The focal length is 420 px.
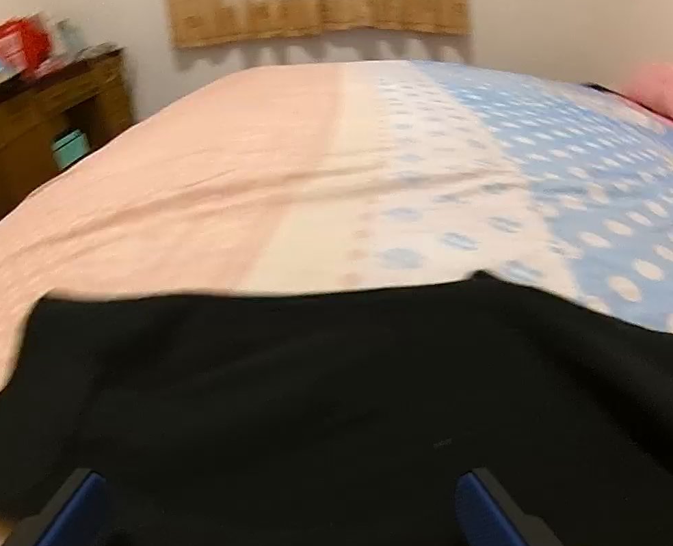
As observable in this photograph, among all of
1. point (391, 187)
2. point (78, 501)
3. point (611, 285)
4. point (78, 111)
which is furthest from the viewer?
point (78, 111)

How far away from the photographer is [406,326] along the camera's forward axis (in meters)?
0.200

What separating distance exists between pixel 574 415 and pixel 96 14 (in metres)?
2.717

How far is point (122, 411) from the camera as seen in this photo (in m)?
0.145

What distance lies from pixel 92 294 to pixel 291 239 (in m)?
0.141

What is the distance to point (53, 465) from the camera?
119 mm

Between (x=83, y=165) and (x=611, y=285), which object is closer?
(x=611, y=285)

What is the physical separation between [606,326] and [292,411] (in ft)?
0.567

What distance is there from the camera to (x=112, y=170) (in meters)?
0.466

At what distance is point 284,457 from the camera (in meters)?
0.142

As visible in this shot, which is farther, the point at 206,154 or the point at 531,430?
the point at 206,154

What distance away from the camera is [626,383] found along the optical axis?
0.524 feet

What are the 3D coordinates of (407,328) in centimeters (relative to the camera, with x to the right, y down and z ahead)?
(3.5, 2.6, 20.0)

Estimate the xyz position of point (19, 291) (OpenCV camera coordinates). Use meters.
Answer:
(-0.226, 0.003, 0.239)

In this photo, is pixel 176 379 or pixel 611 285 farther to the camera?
pixel 611 285

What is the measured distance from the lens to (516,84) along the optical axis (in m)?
1.042

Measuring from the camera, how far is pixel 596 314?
0.670 feet

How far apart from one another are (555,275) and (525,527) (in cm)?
23.8

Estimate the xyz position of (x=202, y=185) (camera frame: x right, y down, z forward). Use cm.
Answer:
(-12.6, -8.8, 38.4)

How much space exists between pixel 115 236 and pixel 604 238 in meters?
0.419

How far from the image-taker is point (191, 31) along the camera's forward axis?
1890mm

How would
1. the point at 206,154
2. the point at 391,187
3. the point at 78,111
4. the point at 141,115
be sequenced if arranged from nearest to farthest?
the point at 391,187
the point at 206,154
the point at 78,111
the point at 141,115

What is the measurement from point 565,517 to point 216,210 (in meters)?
0.320
